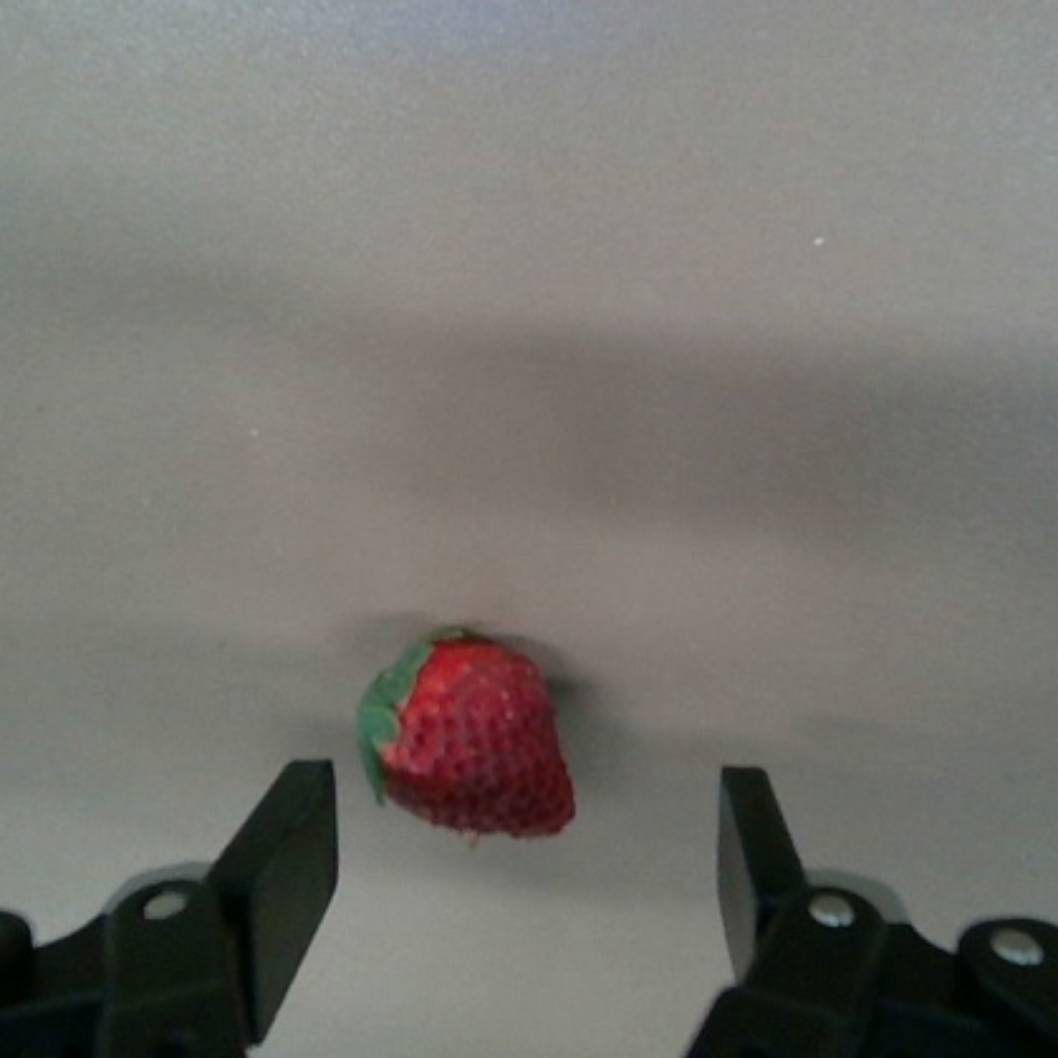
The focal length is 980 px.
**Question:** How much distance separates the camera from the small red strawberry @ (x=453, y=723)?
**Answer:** ~157 millimeters.

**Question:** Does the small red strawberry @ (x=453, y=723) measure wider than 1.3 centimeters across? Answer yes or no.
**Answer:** Yes.

